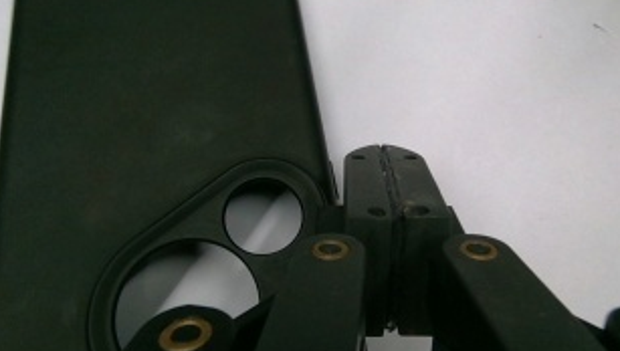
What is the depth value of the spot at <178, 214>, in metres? Maybe 0.097 metres.
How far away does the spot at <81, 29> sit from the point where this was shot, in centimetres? I'd say 11.4 centimetres.
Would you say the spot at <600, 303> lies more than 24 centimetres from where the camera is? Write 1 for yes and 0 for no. 0
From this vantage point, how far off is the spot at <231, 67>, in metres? Looks like 0.113 metres.
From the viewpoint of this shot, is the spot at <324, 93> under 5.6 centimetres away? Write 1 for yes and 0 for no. 0
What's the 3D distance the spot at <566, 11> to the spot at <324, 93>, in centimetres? It's about 9.6 centimetres.
